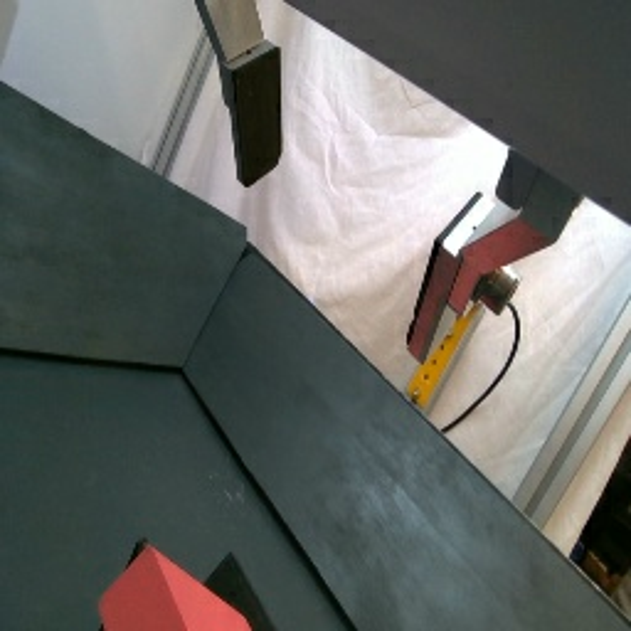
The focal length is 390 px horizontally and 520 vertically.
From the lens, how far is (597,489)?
46.5cm

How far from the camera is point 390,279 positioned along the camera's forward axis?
0.63m

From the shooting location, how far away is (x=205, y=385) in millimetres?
528

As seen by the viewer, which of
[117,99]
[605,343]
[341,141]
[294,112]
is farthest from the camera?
[117,99]

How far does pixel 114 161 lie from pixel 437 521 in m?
0.51

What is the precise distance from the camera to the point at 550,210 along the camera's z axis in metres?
0.09

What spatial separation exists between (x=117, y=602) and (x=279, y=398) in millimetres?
359

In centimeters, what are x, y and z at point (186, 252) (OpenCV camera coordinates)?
(-18.0, -7.3, 57.0)

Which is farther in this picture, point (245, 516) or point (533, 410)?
point (533, 410)

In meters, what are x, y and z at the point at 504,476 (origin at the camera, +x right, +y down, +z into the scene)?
(0.269, 0.163, 0.526)

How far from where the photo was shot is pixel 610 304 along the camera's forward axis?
0.49 metres

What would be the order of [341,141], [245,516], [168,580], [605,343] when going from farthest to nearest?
[341,141] → [605,343] → [245,516] → [168,580]

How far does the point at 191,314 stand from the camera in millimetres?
567

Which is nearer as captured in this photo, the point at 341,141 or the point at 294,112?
the point at 341,141

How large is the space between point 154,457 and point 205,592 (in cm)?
22.0

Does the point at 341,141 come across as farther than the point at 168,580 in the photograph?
Yes

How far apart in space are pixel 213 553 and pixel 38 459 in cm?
15.8

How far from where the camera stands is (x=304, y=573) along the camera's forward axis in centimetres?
40.2

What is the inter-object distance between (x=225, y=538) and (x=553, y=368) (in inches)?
17.54

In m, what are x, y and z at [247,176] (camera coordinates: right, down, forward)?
(-0.023, -0.041, 0.148)

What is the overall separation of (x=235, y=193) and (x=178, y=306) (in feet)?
1.21

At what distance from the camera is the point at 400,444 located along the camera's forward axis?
47.4cm

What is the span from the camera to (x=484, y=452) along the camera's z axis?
544 millimetres
